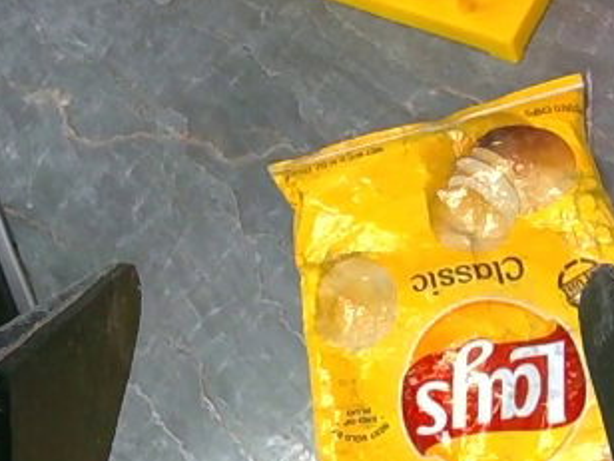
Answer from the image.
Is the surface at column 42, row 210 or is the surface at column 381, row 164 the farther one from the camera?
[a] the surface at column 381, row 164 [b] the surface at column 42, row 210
[b]

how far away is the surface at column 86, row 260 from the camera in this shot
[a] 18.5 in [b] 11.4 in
[a]

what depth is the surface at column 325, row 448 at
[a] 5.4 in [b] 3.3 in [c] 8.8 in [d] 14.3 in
[d]

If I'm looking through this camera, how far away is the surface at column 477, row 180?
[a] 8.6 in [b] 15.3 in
[b]

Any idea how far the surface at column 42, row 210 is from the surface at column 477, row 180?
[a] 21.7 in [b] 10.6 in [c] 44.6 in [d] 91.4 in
[b]

